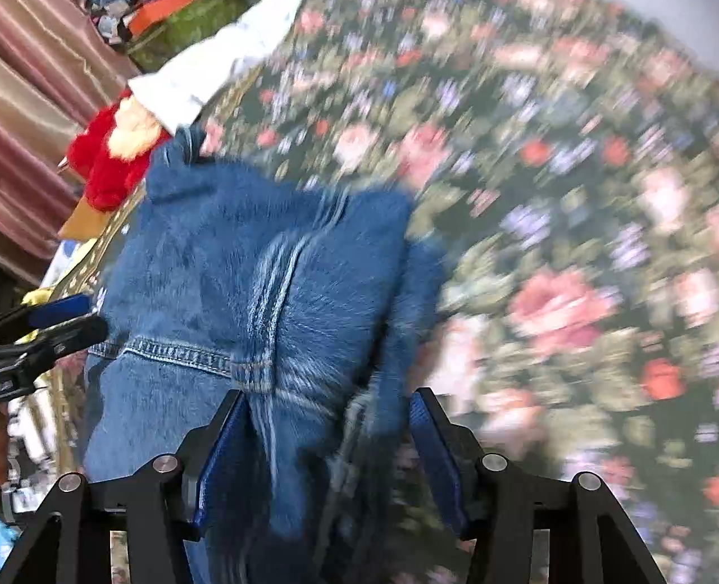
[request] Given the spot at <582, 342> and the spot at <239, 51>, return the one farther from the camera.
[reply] The spot at <239, 51>
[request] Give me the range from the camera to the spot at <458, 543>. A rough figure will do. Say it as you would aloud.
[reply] Thirteen centimetres
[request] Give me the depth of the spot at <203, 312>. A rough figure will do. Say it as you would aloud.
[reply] Seventeen centimetres
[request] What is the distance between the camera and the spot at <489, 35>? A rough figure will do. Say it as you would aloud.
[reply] Thirty-three centimetres
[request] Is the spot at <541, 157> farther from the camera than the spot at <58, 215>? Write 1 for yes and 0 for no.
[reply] 0
